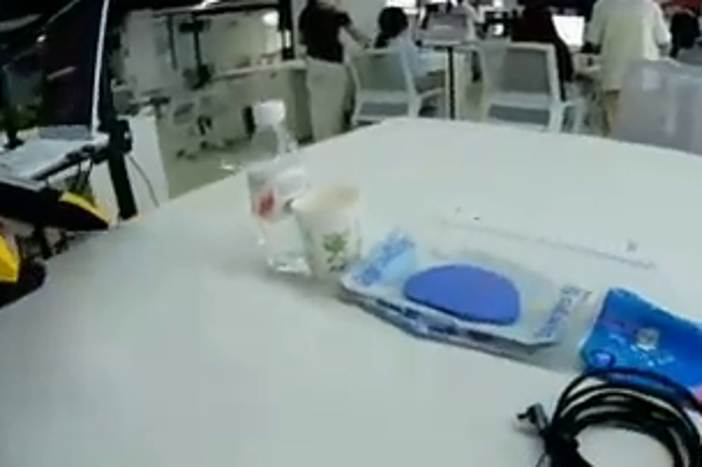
the paper cup est. width: 6 centimeters
the paper cup measured length: 10 centimeters
